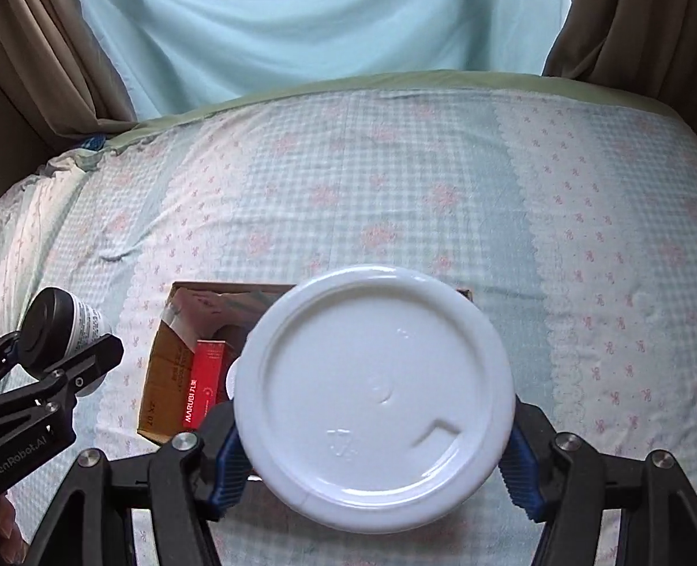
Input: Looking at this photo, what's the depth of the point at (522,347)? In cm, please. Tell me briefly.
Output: 34.9 cm from the camera.
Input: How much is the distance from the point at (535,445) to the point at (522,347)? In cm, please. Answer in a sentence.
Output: The distance is about 31.6 cm.
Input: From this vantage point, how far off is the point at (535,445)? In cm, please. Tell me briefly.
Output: 7.0 cm from the camera.
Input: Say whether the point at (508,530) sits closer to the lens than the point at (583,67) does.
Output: Yes
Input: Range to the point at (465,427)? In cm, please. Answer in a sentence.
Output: I'd estimate 7.6 cm.
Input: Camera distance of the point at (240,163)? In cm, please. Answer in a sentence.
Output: That's 58.4 cm.
